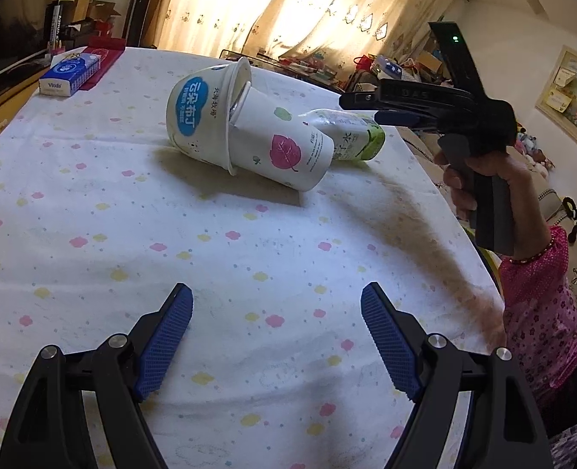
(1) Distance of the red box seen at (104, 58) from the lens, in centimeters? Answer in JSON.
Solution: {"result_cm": 23.2}
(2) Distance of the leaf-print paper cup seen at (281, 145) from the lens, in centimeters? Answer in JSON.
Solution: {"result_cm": 17.6}
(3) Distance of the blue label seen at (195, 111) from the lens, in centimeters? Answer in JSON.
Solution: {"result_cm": 15.3}
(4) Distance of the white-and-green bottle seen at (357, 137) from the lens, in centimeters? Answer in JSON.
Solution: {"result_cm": 28.2}
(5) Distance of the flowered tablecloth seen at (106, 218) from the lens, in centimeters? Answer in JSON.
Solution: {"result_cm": 13.2}
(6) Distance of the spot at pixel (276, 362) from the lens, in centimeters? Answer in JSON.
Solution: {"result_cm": 12.6}
